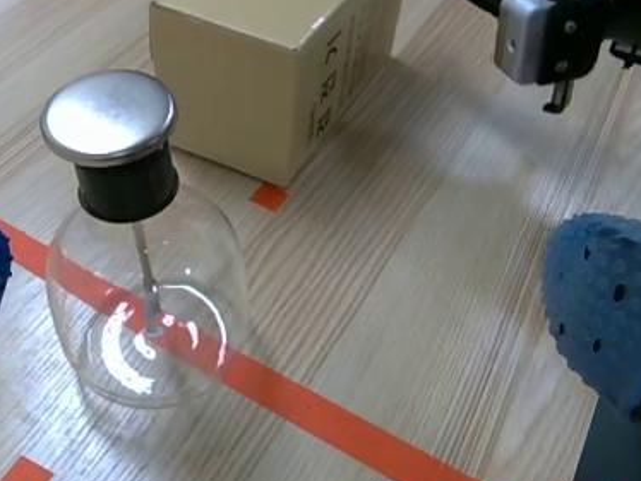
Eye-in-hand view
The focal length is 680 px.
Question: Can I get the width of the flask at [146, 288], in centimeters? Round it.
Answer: 8

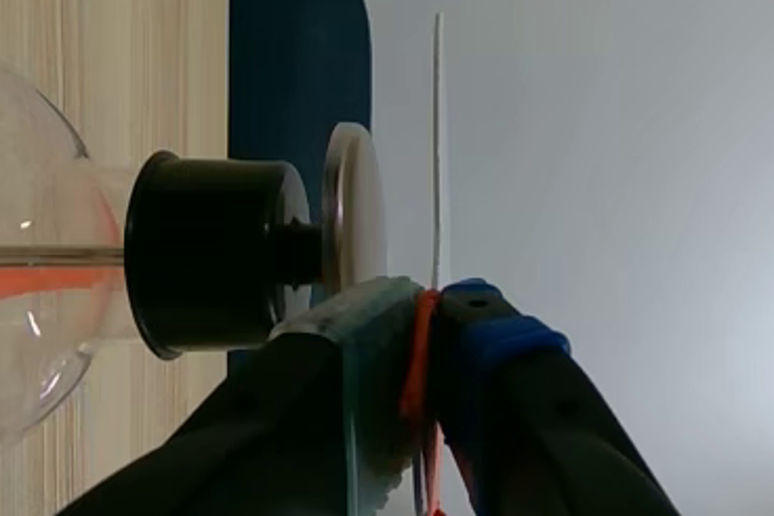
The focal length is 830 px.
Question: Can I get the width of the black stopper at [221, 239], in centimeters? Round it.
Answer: 3

